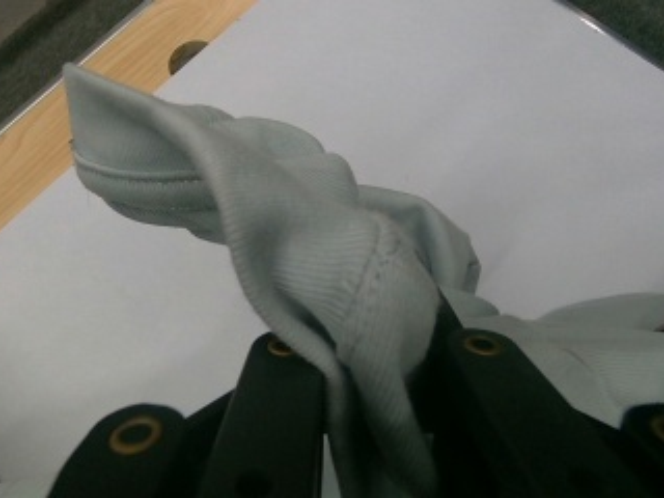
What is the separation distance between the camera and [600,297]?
33.1cm

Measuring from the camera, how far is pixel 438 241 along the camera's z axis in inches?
8.34

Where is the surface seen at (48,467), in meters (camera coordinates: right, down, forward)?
(-0.208, 0.161, 0.318)

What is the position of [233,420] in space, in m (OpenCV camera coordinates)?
(-0.013, 0.023, 0.060)

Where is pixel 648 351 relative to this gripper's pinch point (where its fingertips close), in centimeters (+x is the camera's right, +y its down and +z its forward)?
(7.7, 1.9, 0.4)

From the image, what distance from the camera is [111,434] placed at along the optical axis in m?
0.059

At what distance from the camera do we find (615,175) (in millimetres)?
354

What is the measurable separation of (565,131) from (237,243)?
0.364 m

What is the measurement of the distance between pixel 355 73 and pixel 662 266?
0.278 m

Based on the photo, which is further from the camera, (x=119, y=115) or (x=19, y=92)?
(x=19, y=92)

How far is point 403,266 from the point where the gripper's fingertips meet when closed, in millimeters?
39

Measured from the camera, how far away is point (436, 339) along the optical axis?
8.2 cm

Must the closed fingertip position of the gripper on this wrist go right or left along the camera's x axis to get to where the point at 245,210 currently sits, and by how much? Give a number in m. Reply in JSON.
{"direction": "left", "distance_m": 0.019}

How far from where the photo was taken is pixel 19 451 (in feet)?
1.055

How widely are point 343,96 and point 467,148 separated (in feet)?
0.368

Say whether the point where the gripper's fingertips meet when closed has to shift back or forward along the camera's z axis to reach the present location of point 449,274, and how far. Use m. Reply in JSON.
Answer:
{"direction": "forward", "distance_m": 0.096}

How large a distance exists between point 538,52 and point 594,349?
1.123 feet

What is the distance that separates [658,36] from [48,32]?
153.1 centimetres

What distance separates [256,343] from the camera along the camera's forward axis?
0.263 ft

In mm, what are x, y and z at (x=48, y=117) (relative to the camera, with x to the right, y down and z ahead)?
(-272, -127, 416)

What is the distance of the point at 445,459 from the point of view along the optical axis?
7.6cm

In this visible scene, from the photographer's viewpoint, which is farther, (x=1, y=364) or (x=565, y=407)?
(x=1, y=364)

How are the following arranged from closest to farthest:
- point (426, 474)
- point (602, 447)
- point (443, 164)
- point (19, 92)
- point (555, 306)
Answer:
1. point (602, 447)
2. point (426, 474)
3. point (555, 306)
4. point (443, 164)
5. point (19, 92)

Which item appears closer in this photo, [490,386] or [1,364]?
[490,386]

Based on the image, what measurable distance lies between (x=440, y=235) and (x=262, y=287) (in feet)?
0.486

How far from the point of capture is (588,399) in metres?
0.109

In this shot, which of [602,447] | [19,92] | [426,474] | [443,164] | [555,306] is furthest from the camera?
[19,92]
